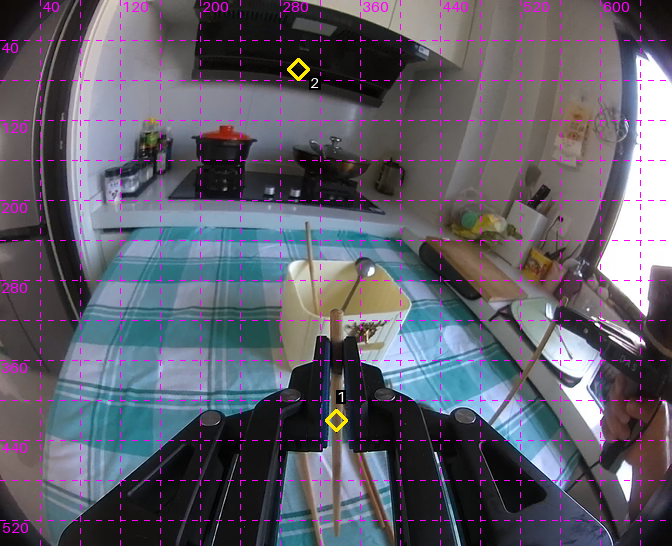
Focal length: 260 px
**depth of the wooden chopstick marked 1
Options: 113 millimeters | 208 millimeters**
113 millimeters

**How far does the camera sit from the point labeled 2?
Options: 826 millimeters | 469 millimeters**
826 millimeters

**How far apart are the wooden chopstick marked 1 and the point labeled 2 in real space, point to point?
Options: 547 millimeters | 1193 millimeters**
1193 millimeters

